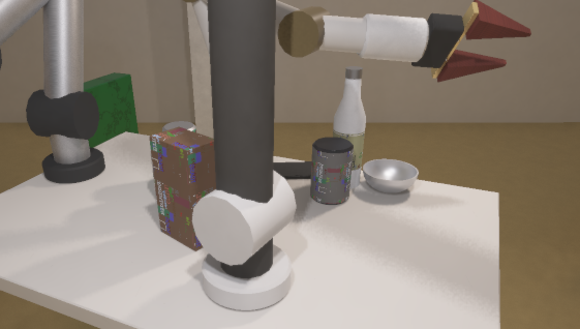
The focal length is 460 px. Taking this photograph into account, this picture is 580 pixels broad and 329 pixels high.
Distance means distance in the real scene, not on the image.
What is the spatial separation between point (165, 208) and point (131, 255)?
0.298 ft

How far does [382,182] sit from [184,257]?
0.396 metres

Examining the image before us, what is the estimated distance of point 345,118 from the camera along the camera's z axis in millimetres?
877

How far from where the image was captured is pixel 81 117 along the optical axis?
899mm

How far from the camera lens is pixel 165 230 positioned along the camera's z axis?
75.4 centimetres

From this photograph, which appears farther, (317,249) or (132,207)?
(132,207)

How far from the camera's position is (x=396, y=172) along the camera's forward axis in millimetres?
966

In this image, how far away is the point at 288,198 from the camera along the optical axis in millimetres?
610

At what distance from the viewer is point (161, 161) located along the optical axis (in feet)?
2.287

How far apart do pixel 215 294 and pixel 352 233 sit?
0.912ft

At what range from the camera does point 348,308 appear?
61.1cm

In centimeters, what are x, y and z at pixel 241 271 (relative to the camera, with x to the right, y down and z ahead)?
(-6.4, 14.2, 60.1)

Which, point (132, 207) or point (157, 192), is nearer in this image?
point (157, 192)

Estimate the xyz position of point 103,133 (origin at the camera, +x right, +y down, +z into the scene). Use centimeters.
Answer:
(-80.3, -13.1, 193.8)

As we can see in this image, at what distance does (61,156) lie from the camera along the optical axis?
92.4 centimetres

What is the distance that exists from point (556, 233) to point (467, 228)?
1.713 m
